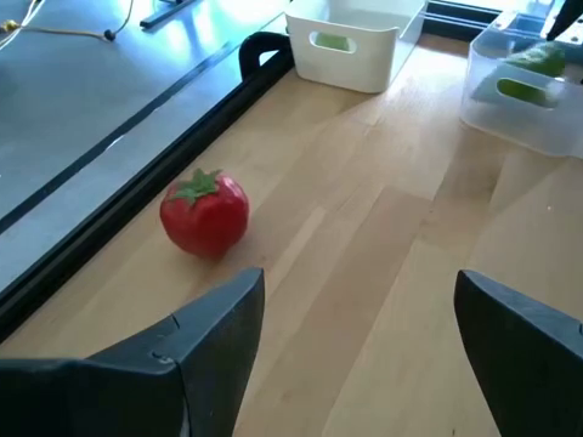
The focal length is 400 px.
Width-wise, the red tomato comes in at 6.5 cm.
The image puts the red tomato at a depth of 29.2 cm.
